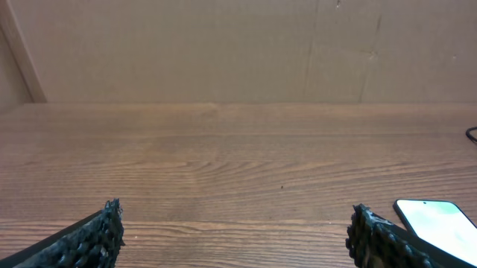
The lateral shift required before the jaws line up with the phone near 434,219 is 0.237 m to the right.
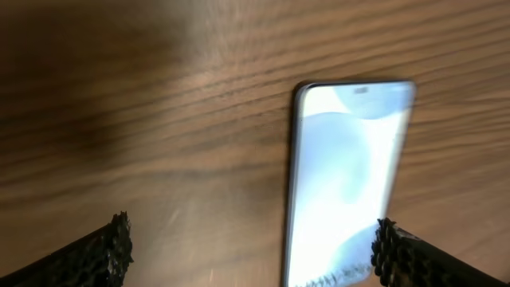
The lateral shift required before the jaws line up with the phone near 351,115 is 0.053 m to the right.
